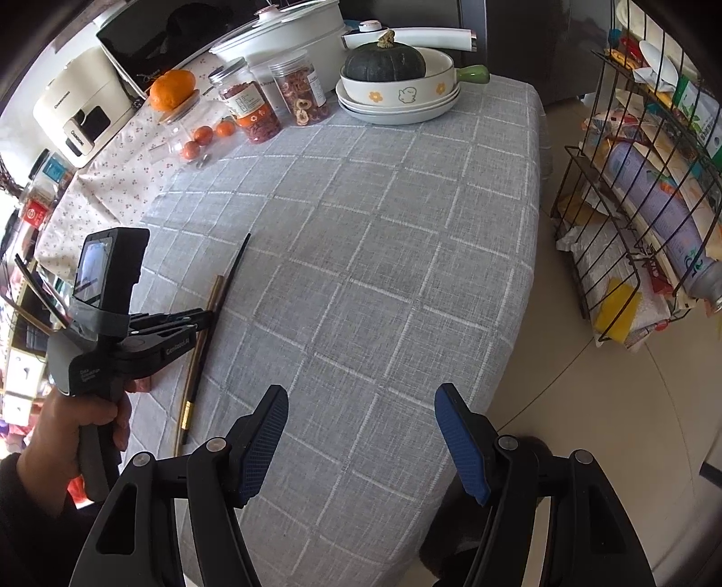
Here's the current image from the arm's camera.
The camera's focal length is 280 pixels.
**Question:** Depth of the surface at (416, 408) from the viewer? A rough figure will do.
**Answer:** Approximately 20 centimetres.

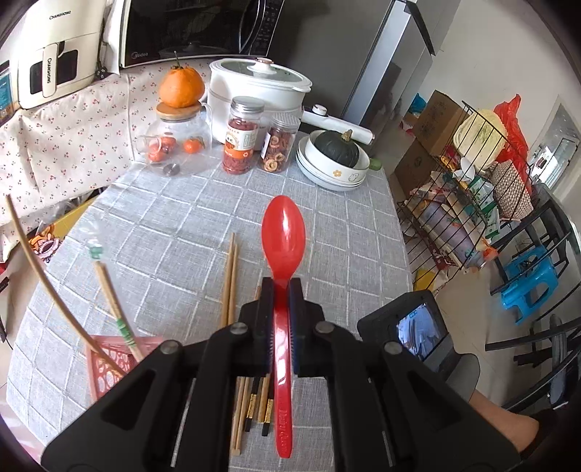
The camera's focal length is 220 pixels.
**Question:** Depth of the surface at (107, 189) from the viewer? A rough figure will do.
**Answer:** Approximately 32 centimetres.

